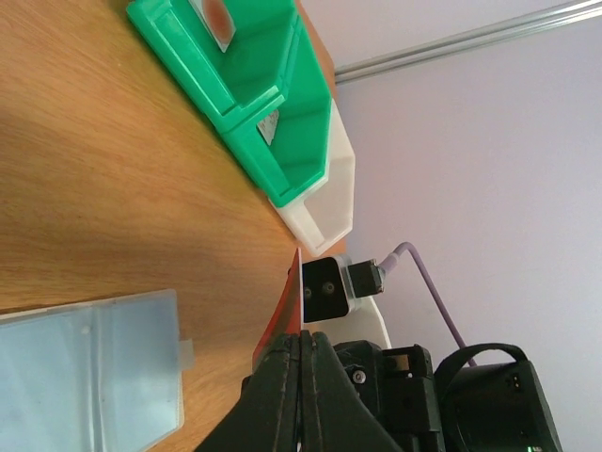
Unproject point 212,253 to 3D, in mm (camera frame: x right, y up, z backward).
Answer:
(-80, -28, -342)

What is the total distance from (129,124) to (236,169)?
0.144 meters

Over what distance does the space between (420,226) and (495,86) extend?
32.5 centimetres

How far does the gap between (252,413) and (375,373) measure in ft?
0.513

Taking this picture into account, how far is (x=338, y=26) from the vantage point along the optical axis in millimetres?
761

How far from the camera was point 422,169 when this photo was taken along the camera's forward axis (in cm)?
77.2

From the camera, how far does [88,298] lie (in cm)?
22.3

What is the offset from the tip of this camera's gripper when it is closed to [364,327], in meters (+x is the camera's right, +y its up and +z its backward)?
(0.042, -0.033, -0.141)

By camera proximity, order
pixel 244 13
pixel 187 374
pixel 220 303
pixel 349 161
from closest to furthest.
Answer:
1. pixel 187 374
2. pixel 220 303
3. pixel 244 13
4. pixel 349 161

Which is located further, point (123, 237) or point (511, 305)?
point (511, 305)

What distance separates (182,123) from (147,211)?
9.5 centimetres

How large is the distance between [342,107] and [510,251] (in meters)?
0.477

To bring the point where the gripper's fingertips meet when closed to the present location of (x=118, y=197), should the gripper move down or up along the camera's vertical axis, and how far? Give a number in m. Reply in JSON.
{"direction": "up", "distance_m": 0.052}

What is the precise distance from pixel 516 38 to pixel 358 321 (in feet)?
2.591

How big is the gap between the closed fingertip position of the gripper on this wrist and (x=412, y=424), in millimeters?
127

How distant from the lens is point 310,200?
1.775 feet

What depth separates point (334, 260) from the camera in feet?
0.785

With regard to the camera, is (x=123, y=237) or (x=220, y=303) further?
(x=220, y=303)

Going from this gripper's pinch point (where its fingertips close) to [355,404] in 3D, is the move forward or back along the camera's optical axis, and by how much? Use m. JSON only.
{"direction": "back", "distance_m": 0.035}

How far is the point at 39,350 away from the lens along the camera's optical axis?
0.607ft

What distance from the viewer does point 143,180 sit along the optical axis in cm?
27.5

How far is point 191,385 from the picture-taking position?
29.6 cm

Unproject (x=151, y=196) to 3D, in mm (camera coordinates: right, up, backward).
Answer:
(-112, 21, -281)

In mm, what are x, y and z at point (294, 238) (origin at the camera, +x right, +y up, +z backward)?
(-4, -22, -525)

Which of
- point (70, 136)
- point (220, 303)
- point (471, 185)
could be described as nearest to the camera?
point (70, 136)

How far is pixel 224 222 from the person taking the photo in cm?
36.6
